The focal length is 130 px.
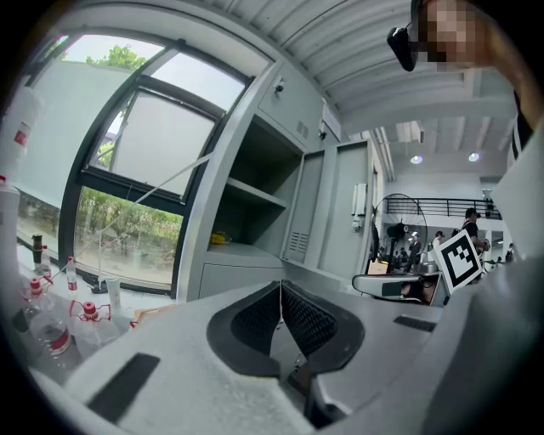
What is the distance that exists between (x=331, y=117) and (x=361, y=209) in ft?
2.255

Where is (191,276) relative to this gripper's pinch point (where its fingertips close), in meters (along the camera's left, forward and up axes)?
(0.203, 0.143, -0.083)

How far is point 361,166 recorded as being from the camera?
31.7 cm

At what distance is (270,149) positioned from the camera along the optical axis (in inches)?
20.99

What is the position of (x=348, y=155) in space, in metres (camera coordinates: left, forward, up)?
(-0.231, 0.356, 0.201)

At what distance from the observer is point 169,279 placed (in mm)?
772

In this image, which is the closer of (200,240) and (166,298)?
(200,240)

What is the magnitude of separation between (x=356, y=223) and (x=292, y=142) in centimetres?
35.6

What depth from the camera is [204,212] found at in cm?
27.1

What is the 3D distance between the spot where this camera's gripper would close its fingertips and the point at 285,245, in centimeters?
32.4

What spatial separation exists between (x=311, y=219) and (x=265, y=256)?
0.196 meters

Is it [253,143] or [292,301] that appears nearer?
[292,301]

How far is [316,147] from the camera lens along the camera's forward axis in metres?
0.525

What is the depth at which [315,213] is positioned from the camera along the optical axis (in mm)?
377

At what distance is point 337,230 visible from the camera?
0.332 metres

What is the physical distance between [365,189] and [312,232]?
0.624 feet

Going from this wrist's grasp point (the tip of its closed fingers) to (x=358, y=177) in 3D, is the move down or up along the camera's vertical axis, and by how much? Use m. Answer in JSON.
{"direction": "up", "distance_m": 0.167}

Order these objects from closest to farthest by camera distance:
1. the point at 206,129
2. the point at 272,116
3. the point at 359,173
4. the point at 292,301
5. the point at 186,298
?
the point at 292,301
the point at 186,298
the point at 359,173
the point at 272,116
the point at 206,129

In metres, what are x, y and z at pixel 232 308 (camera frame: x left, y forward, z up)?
(0.025, 0.063, -0.052)

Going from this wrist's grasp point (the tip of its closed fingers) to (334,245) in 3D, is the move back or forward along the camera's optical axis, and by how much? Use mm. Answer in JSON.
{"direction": "forward", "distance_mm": 216}

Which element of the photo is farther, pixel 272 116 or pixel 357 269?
pixel 272 116

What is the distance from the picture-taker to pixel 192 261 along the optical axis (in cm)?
25.5

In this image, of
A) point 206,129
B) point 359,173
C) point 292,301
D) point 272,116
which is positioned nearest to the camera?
point 292,301

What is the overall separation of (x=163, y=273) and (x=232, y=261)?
91.5 centimetres

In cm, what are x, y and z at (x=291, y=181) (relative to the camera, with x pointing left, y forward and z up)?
(-6.8, 52.2, 15.3)

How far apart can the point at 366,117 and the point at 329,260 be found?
1904 mm

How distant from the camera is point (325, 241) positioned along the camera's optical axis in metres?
0.342
